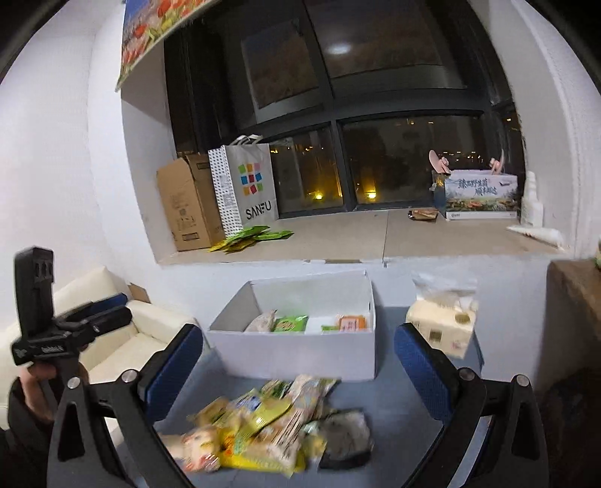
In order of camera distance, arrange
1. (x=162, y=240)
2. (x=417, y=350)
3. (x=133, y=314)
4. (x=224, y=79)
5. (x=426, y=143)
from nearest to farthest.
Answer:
(x=417, y=350)
(x=426, y=143)
(x=162, y=240)
(x=133, y=314)
(x=224, y=79)

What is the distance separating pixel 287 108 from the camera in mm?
990

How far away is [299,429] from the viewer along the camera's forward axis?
0.240m

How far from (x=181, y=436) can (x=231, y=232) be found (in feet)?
2.636

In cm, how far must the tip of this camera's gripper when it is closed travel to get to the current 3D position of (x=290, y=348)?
23.8

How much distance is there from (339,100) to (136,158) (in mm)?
914

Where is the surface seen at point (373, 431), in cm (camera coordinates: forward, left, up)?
(25.0, -11.1, -24.7)

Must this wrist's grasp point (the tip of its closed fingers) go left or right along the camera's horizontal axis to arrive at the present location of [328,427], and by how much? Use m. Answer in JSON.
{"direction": "right", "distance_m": 0.040}

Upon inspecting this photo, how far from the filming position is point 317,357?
34.0cm

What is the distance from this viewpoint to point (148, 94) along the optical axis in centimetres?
73.3

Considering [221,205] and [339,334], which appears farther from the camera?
[221,205]

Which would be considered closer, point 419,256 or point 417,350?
point 417,350

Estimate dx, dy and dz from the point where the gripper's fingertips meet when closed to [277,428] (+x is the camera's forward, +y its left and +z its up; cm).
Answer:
(11.1, 2.6, -18.2)

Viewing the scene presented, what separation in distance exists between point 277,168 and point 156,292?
87.6cm

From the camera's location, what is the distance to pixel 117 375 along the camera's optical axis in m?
0.732

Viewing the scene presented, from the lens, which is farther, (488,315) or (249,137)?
(249,137)

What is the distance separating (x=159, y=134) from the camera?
0.844m

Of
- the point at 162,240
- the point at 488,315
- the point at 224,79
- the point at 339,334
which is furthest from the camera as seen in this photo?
the point at 224,79

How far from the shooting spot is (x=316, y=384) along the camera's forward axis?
1.038 ft

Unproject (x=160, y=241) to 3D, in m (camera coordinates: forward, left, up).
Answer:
(0.910, 0.607, 0.082)

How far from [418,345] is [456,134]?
1.041 m

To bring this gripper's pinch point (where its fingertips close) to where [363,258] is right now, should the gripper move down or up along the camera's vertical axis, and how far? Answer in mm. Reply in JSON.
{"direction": "up", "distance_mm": 39}

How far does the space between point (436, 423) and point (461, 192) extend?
0.673 metres

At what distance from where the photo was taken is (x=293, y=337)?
1.088ft

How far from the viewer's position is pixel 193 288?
82.3cm

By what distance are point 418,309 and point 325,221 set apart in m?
0.614

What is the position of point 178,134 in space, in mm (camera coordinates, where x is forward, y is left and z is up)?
(980, 626, 666)
